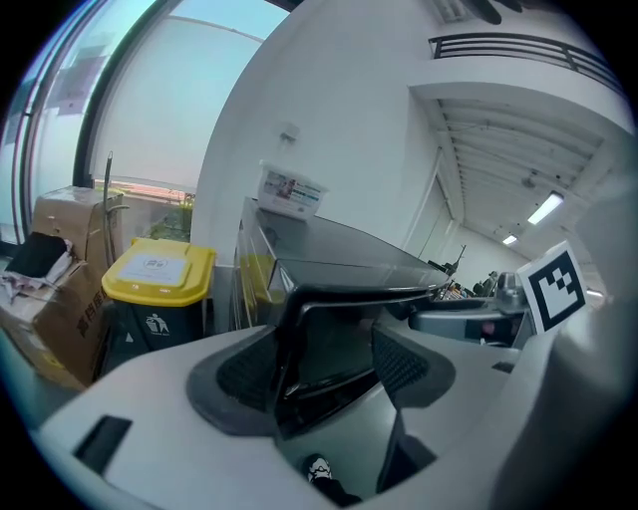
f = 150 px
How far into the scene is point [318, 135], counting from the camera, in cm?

Roughly 74.7 cm.

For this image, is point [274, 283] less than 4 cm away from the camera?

nope

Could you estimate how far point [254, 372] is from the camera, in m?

Close to 0.062 m.

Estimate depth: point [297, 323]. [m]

Looks like 0.082 m.

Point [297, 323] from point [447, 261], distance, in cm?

575.9 cm

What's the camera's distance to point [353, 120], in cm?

I'd say 79.3 cm.

